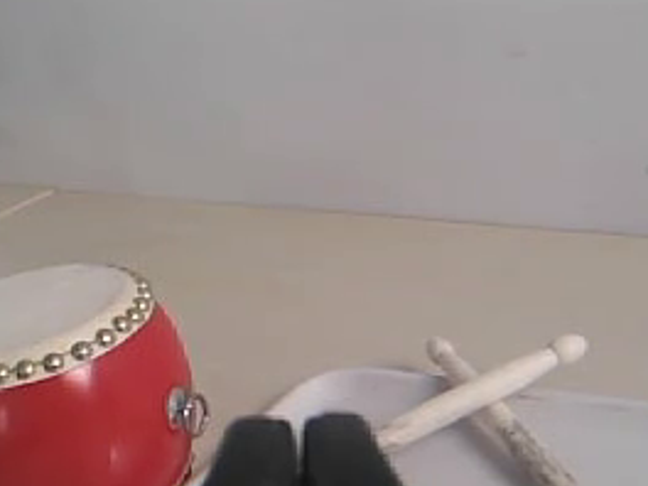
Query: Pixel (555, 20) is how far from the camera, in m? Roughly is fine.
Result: 0.72 meters
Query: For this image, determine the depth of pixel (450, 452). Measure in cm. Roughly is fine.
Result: 57 centimeters
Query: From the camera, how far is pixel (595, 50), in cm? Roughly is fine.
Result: 71 centimeters
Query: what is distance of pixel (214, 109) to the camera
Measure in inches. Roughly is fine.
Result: 36 inches
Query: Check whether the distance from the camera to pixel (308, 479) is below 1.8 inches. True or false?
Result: false
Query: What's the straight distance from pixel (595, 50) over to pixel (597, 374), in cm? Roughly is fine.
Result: 21 centimeters
